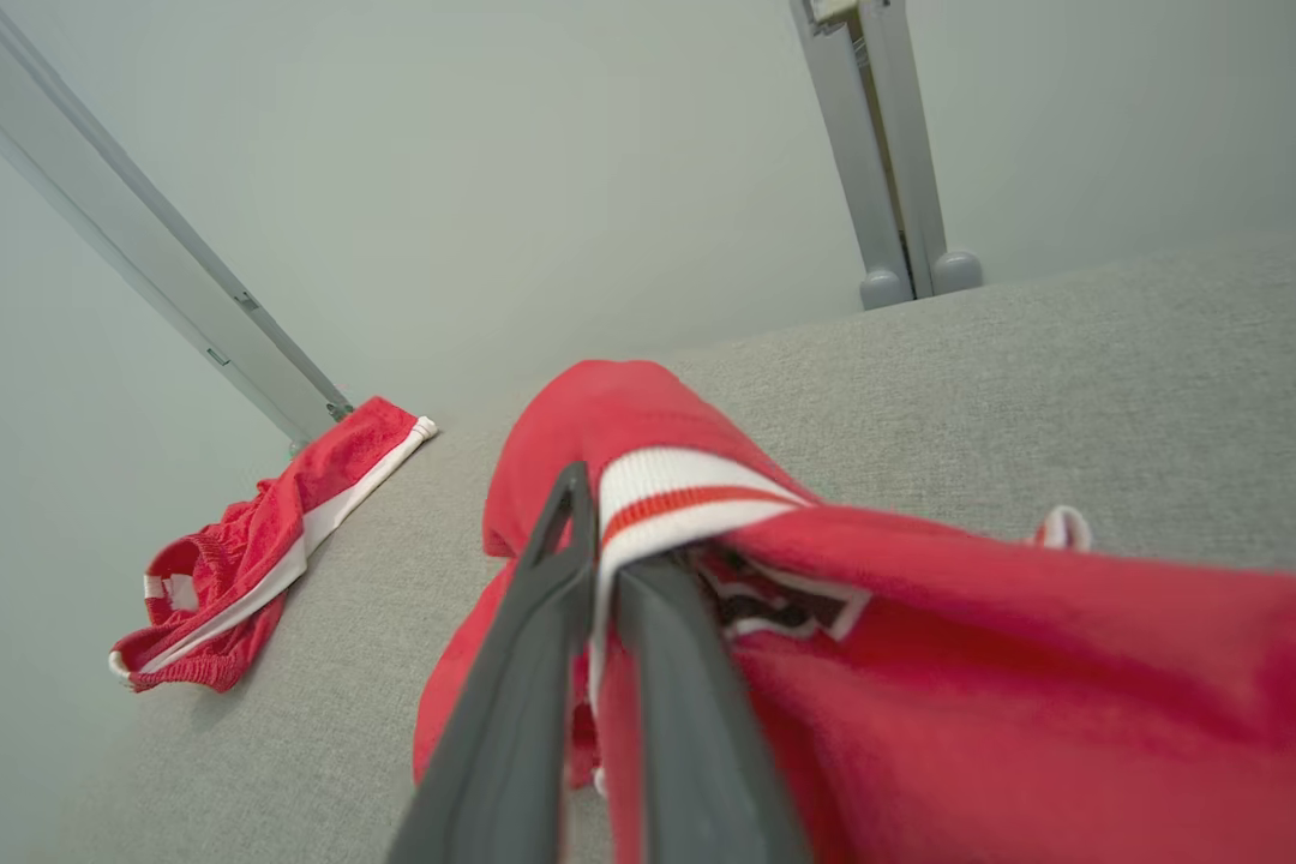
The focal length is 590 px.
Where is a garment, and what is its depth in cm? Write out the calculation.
Position in the image: (223, 571)
Edge pixels: (139, 690), (372, 399)
Apparent span = √((372 - 139)² + (690 - 399)²) = 373 px
Actual span ≈ 28.8 cm
Distance from the camera = focal length × actual span / apparent span = 590 × 28.8 / 373 = 45.6 cm
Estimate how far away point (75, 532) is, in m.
0.824
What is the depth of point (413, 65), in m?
0.633
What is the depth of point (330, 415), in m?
1.175
